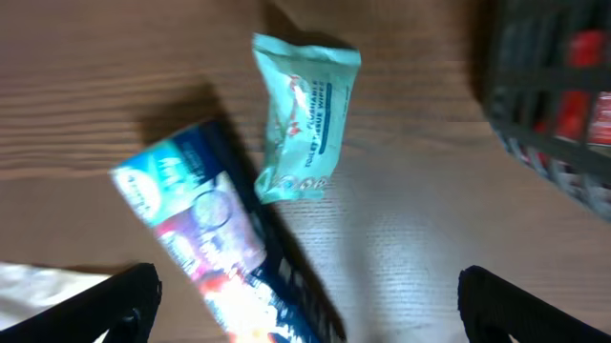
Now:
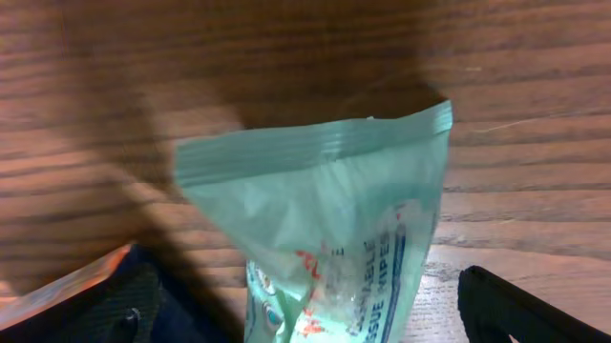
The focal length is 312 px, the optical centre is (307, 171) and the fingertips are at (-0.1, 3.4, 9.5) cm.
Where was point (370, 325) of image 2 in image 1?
[316, 123]
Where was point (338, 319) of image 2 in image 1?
[303, 118]
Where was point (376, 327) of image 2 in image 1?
[319, 125]
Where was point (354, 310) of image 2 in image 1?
[308, 109]
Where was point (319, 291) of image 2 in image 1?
[296, 99]
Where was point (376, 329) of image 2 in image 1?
[319, 127]
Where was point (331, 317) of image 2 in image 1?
[301, 118]
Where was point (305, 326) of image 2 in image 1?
[291, 129]
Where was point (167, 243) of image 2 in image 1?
[227, 122]
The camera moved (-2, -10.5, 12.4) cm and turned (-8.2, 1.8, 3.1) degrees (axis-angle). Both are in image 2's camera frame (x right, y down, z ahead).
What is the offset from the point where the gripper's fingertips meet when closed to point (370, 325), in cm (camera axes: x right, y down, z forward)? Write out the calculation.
In image 1: (316, 123)
Lens distortion: small
Corrected for the turn = (316, 123) rotated by (8.2, -1.8, -3.1) degrees = (302, 76)
Parallax in y = 76 − 325 = -249 px
Pixels from centre = 76 − 171 = -95 px
Depth = (focal length × move down − pixels from centre × move ahead) / parallax = (312 × (-10.5) − (-95) × 12.4) / (-249) = (-3276 − (-1178)) / (-249) = -2098 / (-249) = 8.4 cm
Right of the camera = (x − centre x) × depth / focal length = (370 − 307) × 8.4 / 312 = 1.7 cm
Down from the camera = (y − centre y) × depth / focal length = (325 − 171) × 8.4 / 312 = 4.1 cm
From the fingertips = (right, down, depth) − fingertips = (1.7, 4.1, 8.4) − (-0.1, 3.4, 9.5) = (1.8, 0.7, -1.1) cm
Is that point where the fingertips would close? yes
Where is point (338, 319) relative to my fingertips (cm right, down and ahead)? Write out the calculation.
In image 1: (303, 118)
Lens distortion: small
Corrected for the turn = (303, 118) rotated by (8.2, -1.8, -3.1) degrees = (289, 71)
Parallax in y = 71 − 319 = -248 px
Pixels from centre = 71 − 171 = -100 px
Depth = (focal length × move down − pixels from centre × move ahead) / parallax = (312 × (-10.5) − (-100) × 12.4) / (-248) = (-3276 − (-1240)) / (-248) = -2036 / (-248) = 8.2 cm
Right of the camera = (x − centre x) × depth / focal length = (338 − 307) × 8.2 / 312 = 0.8 cm
Down from the camera = (y − centre y) × depth / focal length = (319 − 171) × 8.2 / 312 = 3.9 cm
From the fingertips = (right, down, depth) − fingertips = (0.8, 3.9, 8.2) − (-0.1, 3.4, 9.5) = (0.9, 0.5, -1.3) cm
Is that point where the fingertips would close? yes
